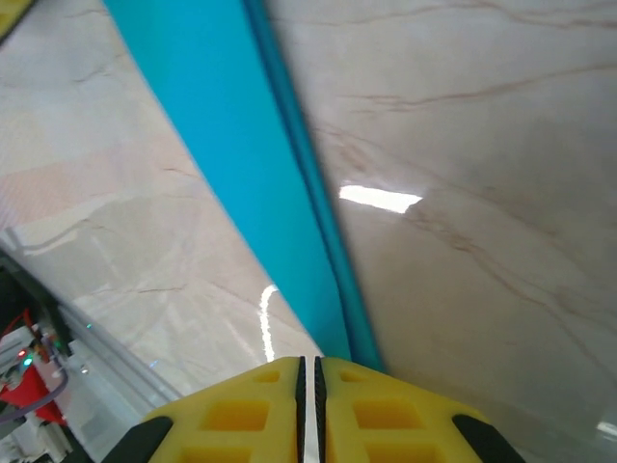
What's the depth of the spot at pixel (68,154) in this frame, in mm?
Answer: 163
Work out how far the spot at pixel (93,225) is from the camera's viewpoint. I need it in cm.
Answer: 18.1
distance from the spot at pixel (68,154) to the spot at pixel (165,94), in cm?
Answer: 9.5
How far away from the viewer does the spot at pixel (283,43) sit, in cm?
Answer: 6.9
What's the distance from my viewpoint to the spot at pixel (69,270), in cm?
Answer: 24.9
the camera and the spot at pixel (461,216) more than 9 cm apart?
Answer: no
